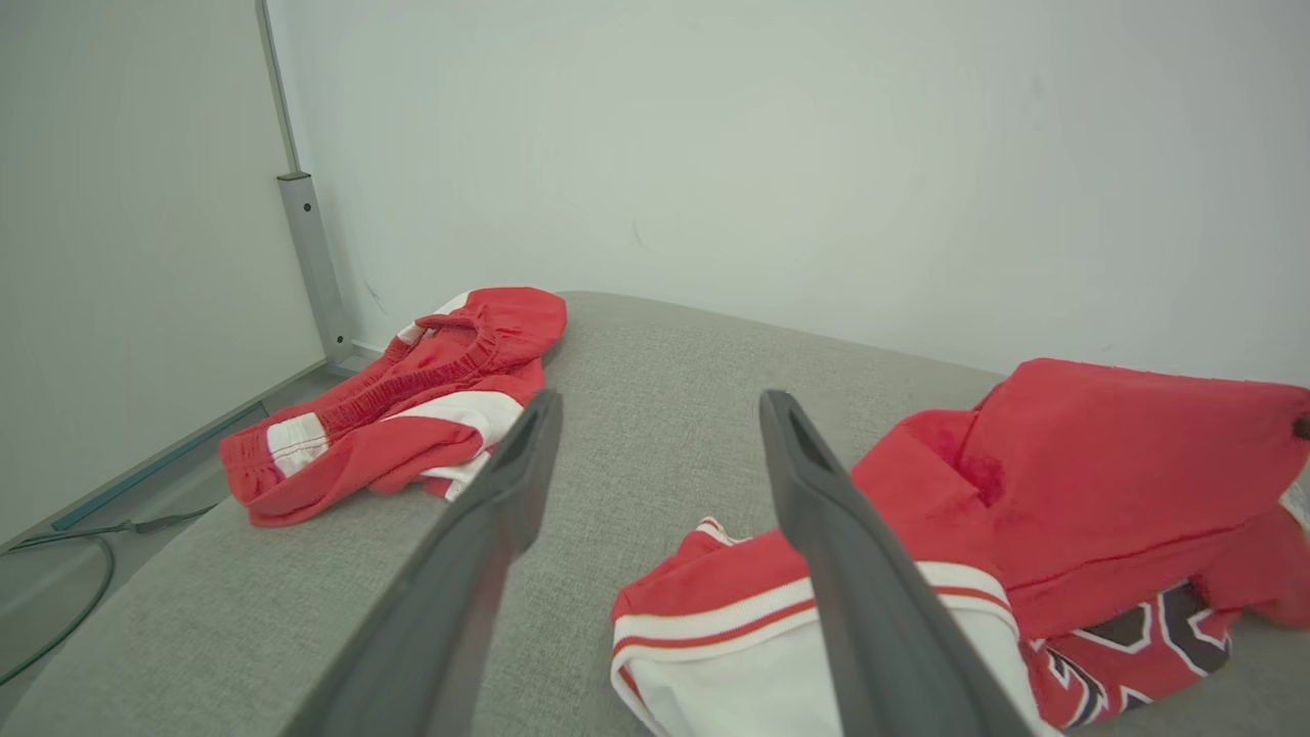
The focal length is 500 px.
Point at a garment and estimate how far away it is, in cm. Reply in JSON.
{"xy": [406, 426], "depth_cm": 23.9}
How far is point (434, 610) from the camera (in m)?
0.061
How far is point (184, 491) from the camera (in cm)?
62.7
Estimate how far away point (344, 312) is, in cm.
79.2
